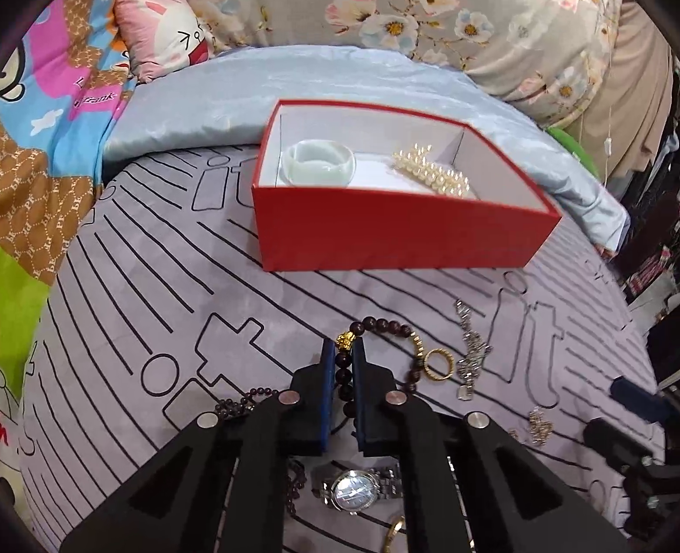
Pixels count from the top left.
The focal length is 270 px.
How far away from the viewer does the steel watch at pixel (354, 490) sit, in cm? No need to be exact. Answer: 10 centimeters
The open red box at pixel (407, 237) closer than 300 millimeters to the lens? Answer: yes
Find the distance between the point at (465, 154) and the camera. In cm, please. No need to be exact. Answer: 28 centimeters
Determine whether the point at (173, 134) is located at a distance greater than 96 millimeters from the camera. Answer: yes
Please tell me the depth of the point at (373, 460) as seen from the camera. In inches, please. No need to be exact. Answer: 4 inches
